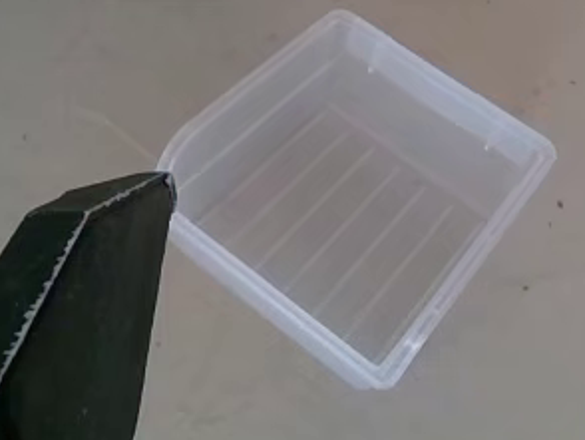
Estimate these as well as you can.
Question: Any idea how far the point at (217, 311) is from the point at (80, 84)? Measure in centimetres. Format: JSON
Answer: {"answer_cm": 11.2}

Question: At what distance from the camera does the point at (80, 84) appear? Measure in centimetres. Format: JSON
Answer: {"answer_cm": 32.0}

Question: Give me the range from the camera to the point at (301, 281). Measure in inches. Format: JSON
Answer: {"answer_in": 11.3}

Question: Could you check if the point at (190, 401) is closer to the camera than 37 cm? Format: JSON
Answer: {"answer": true}

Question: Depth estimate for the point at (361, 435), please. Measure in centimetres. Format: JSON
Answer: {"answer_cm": 26.0}

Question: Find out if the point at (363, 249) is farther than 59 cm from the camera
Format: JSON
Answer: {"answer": false}

